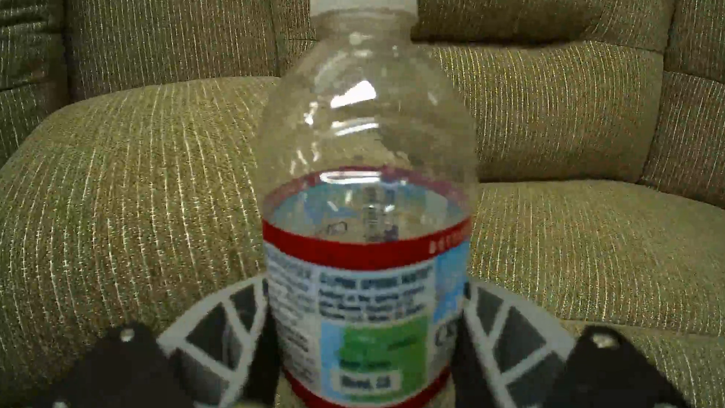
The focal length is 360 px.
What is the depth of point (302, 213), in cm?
7.0
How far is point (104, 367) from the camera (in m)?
0.061
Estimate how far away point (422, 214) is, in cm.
7.0
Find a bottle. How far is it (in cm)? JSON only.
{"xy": [366, 155], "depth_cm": 6.9}
